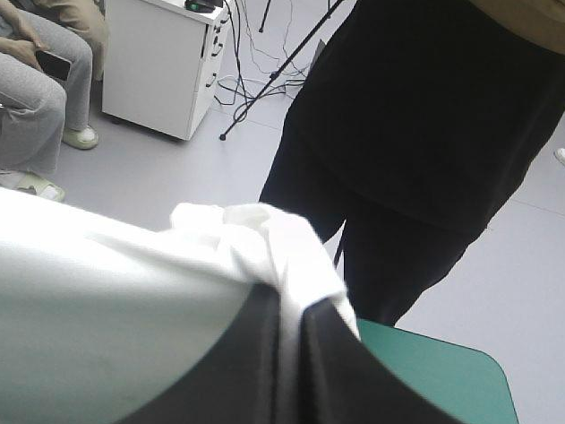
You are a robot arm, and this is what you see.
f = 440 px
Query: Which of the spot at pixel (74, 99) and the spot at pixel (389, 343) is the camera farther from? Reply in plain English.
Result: The spot at pixel (74, 99) is farther.
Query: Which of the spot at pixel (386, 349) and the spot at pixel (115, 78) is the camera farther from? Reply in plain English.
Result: the spot at pixel (115, 78)
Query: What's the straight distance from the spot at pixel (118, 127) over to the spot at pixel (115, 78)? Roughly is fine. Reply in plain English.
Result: Looks like 20 cm.
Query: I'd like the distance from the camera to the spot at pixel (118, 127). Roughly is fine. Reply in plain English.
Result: Looks like 173 cm.
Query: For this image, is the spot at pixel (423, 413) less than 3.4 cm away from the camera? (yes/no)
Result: No.
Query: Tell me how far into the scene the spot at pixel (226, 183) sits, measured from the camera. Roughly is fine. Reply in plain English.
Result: Around 168 cm.
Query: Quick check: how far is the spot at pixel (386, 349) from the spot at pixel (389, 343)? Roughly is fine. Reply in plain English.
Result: Straight line: 1 cm.
